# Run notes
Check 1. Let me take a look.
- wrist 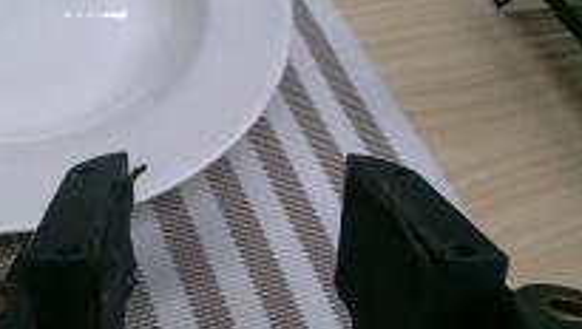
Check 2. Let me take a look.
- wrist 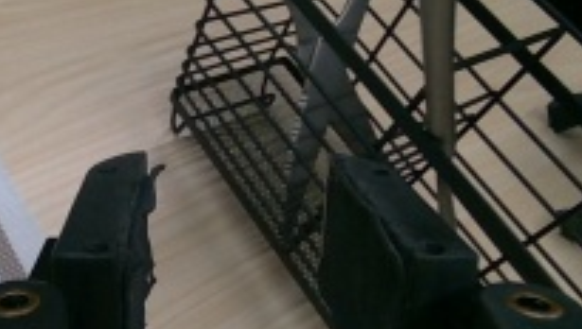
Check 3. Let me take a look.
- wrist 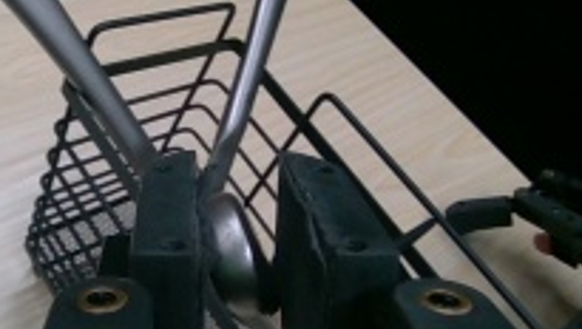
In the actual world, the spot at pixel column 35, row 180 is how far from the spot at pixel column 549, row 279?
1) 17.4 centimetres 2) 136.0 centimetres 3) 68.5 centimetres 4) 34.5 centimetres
4) 34.5 centimetres
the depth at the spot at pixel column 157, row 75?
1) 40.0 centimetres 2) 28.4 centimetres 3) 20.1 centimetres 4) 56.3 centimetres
1) 40.0 centimetres
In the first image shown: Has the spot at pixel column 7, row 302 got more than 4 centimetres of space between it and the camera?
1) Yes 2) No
1) Yes
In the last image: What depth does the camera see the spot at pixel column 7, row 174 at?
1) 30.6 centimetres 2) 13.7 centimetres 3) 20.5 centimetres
1) 30.6 centimetres
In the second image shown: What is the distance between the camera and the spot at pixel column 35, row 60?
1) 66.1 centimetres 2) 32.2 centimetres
2) 32.2 centimetres
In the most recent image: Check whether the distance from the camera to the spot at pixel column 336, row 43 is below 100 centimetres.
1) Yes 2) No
1) Yes
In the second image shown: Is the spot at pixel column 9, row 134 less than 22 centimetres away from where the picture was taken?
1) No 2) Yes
1) No
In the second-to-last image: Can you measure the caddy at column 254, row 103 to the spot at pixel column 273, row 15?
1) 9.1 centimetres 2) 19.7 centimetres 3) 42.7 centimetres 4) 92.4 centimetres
1) 9.1 centimetres
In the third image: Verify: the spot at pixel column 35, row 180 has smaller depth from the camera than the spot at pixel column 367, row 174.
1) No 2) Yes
2) Yes
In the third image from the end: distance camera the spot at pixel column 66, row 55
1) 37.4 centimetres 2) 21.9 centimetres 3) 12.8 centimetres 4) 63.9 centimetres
2) 21.9 centimetres
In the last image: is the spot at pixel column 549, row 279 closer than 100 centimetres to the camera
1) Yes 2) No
1) Yes
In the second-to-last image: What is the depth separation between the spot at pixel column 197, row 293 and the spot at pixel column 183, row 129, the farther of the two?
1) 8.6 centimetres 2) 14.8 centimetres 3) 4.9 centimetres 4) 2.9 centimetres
3) 4.9 centimetres
